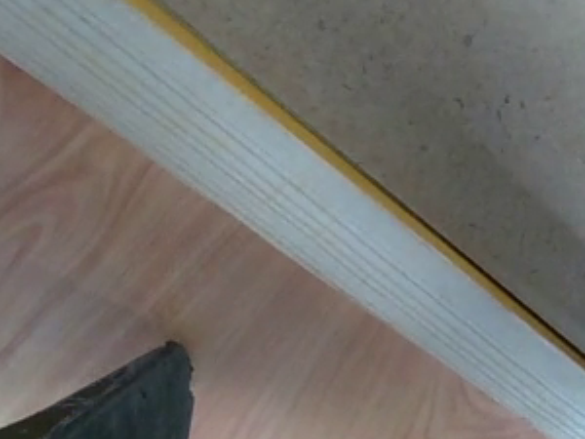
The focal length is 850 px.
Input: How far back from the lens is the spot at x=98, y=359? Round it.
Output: approximately 6 in
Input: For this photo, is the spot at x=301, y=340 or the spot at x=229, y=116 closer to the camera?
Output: the spot at x=229, y=116
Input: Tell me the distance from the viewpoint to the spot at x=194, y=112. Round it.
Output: approximately 5 in
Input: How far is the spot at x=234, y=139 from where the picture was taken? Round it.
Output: approximately 5 in
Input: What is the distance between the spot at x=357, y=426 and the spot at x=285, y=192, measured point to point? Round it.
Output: approximately 2 in
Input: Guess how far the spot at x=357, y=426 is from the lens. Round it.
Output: approximately 7 in
